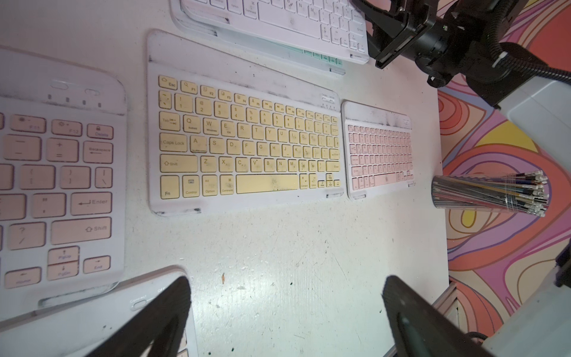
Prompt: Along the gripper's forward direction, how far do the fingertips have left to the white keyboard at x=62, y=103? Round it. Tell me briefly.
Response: Around 8cm to go.

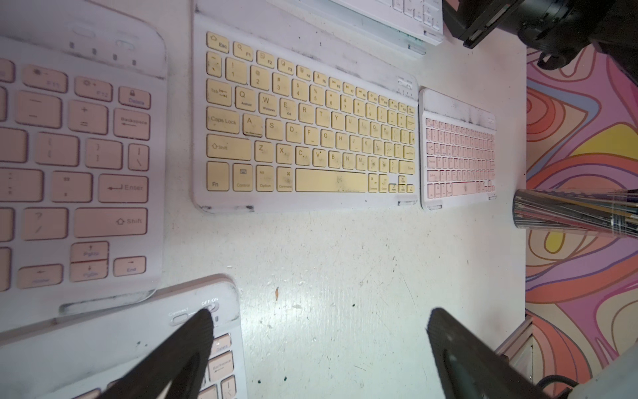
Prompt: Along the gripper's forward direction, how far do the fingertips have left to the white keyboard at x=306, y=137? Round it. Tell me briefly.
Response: Around 13cm to go.

